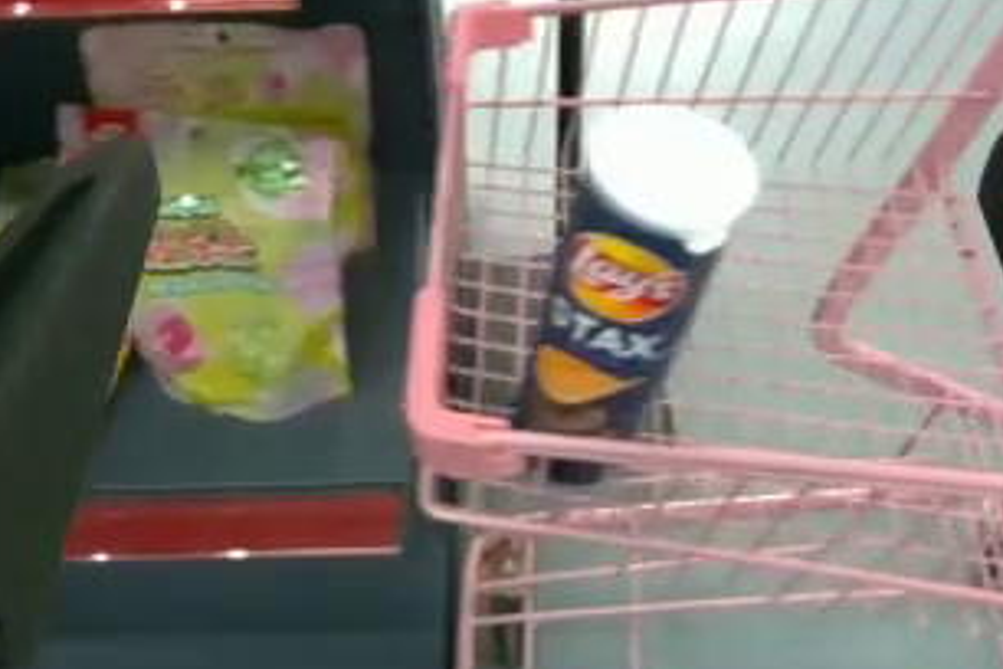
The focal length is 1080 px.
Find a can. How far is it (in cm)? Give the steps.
Pixel: (670, 178)
Endpoints: (558, 257), (701, 291)
Span in pixels = sqrt((701 - 558)**2 + (291 - 257)**2) = 147 px
Physical span ~ 5.9 cm
Depth = focal length * physical span / span in pixels = 1080 * 5.9 / 147 = 43.3 cm
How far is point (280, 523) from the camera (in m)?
0.669
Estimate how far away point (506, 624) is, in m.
0.995
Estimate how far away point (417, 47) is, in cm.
77.0
